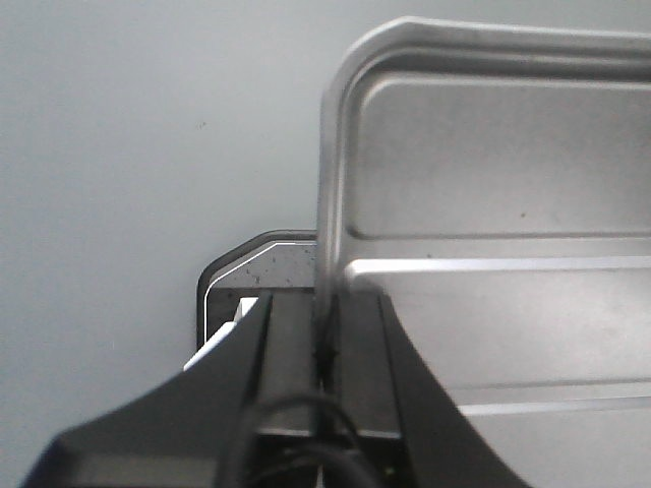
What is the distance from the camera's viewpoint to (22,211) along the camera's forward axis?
2.972 feet

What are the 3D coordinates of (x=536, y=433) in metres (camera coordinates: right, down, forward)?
(0.070, 0.067, 0.159)

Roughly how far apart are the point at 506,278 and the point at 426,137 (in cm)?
4.6

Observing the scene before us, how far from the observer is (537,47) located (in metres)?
0.127

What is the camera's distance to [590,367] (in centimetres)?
15.1

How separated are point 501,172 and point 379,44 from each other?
45mm

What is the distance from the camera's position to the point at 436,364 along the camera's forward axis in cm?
14.9

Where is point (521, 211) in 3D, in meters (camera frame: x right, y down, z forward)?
(0.055, -0.003, 0.135)

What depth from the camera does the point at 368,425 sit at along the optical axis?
7.8cm

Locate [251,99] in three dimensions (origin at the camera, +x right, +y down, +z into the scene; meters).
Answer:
(-0.119, -0.231, 0.935)

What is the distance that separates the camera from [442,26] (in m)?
0.118

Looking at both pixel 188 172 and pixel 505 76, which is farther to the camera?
pixel 188 172

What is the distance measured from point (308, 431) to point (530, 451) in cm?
11.2

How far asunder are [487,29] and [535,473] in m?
0.140

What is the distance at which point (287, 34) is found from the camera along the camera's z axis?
3.028 ft

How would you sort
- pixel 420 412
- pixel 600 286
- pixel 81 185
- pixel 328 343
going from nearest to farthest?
pixel 420 412 → pixel 328 343 → pixel 600 286 → pixel 81 185

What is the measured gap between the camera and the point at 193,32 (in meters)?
0.906

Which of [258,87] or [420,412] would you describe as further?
[258,87]

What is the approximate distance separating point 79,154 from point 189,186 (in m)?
0.194

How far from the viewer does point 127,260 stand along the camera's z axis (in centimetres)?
90.0

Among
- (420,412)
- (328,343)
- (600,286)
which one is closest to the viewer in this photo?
(420,412)

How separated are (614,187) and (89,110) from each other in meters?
0.932

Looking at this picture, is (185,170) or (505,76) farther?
(185,170)
